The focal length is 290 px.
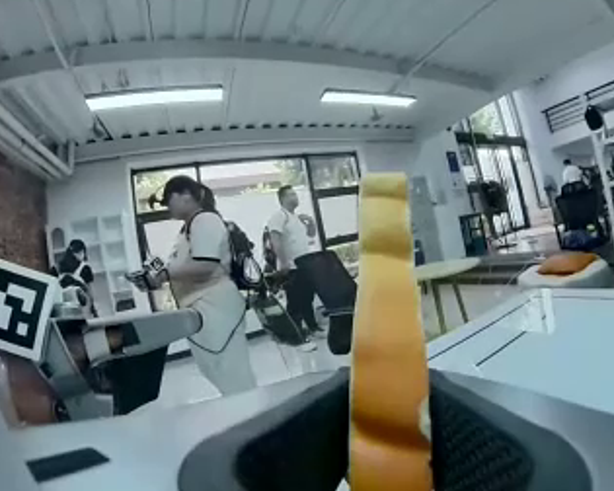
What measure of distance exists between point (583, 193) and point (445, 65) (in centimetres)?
230.9

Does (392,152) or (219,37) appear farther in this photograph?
(392,152)

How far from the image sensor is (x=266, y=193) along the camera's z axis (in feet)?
15.146

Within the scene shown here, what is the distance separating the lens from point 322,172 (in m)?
4.888

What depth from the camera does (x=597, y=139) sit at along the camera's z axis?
1790mm

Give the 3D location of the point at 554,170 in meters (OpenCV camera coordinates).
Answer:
(4.505, -1.392, 4.071)

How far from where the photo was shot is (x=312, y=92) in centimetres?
341.2

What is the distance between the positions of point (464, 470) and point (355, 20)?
2.957 meters

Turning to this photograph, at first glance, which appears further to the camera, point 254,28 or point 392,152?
point 392,152

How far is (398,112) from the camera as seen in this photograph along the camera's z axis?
420.1 centimetres

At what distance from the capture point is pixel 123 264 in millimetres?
3502

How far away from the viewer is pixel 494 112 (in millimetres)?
4352

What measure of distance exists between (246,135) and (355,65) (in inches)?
80.73

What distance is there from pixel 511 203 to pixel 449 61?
293.2 cm

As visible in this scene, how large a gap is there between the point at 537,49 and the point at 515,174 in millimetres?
2523

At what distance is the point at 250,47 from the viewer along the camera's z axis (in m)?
2.363

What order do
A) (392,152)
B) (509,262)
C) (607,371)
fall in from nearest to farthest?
(607,371) → (509,262) → (392,152)

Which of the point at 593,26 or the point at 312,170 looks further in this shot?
the point at 312,170

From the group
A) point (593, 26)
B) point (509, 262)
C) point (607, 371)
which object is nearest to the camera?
point (607, 371)

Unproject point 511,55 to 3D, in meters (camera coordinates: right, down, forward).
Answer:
(2.389, -2.382, 2.600)

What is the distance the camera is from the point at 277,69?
8.612 feet

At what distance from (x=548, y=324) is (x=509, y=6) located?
10.258 ft

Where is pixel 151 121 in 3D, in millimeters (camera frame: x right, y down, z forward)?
(-2015, -1493, 3502)
